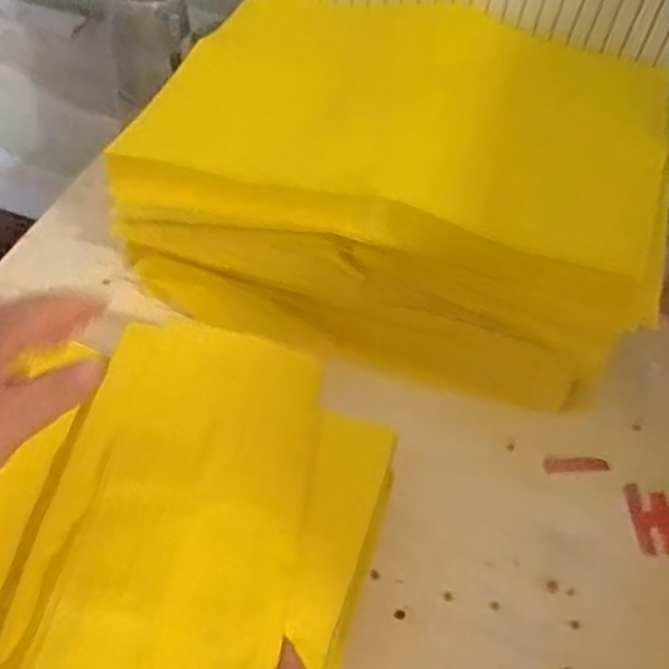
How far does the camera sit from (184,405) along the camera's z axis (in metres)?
0.430

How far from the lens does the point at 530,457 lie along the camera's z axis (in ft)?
1.776

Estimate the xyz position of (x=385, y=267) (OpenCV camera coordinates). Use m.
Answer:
(0.034, -0.045, 0.531)

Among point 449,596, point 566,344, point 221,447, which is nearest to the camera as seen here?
point 221,447

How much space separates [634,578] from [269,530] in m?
0.243

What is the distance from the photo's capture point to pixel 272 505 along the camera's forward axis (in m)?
0.396

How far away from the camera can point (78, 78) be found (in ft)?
3.227

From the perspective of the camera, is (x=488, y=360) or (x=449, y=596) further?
(x=488, y=360)

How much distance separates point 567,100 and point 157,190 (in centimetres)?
31.2

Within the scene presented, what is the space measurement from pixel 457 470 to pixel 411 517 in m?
0.051

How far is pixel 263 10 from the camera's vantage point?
659 millimetres

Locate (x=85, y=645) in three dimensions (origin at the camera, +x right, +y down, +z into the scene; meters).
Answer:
(-0.108, 0.135, 0.321)

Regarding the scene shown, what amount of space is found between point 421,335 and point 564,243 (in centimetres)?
11.2

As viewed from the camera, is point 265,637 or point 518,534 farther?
point 518,534

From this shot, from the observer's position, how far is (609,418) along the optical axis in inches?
22.52

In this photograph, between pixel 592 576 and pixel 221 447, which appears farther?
pixel 592 576

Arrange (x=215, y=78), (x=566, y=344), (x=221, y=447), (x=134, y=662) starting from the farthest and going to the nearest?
(x=215, y=78)
(x=566, y=344)
(x=221, y=447)
(x=134, y=662)

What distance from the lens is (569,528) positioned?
50.4cm

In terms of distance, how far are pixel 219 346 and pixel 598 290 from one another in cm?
23.7

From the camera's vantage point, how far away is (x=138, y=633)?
33.0 cm

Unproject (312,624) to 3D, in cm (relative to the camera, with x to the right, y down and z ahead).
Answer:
(-1.1, 14.2, 37.0)

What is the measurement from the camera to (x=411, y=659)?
43.3 centimetres

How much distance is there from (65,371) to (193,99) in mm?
306
